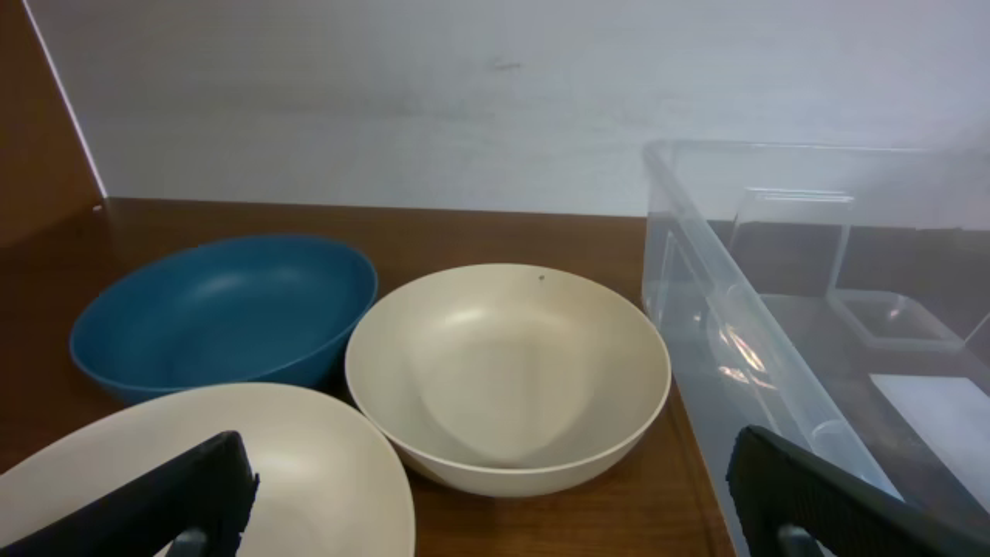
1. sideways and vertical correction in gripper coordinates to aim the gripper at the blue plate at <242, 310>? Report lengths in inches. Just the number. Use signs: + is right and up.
(-8.6, -5.5)
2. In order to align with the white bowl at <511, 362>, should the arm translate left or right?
right
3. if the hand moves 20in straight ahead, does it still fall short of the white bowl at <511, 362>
no
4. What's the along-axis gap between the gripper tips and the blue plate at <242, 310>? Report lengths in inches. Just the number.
11.8
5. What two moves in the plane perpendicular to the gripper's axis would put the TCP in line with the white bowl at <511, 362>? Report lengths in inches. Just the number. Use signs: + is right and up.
(0.4, -5.8)
